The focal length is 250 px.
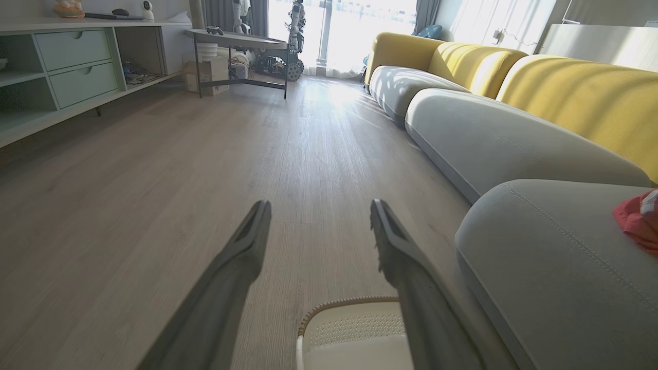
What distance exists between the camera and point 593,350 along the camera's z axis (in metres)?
0.359

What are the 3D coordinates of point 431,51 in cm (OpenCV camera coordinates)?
(111.1, -135.8, 268.7)

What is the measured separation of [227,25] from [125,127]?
2.235m

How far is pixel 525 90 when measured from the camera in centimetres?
148.7

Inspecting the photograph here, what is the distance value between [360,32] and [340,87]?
1.054m

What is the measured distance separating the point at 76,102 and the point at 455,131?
1.779m

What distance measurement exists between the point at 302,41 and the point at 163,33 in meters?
1.787

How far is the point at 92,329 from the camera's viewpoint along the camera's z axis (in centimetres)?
51.3

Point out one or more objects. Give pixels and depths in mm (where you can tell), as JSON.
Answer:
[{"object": "basket", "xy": [355, 329], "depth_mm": 486}, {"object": "clothing", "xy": [637, 219]}]

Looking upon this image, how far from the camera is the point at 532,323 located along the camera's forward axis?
0.465m

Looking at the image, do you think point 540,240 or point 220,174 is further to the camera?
point 220,174

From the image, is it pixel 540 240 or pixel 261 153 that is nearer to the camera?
pixel 540 240

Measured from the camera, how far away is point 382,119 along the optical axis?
213.3cm

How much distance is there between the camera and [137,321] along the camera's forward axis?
1.779 feet

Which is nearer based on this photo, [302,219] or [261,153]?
[302,219]

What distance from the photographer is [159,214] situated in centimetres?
84.3

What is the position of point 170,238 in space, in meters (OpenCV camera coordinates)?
(-0.475, 0.184, 0.758)

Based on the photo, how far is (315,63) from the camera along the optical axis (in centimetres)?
368.8
